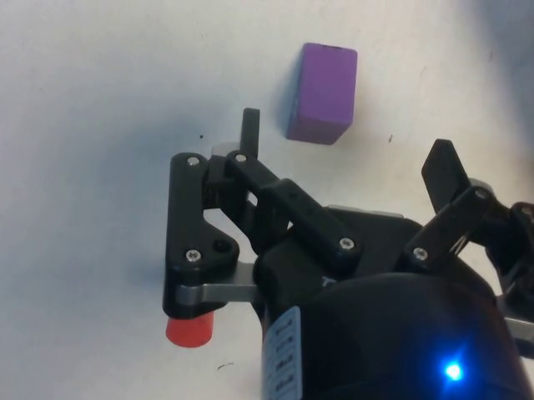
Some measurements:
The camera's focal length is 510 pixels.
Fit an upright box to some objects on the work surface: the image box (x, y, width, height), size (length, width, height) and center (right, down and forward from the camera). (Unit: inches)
1. purple block: [288, 43, 69, 101], [2.1, 1.2, 1.2], [1.1, -2.1, 10.8] in

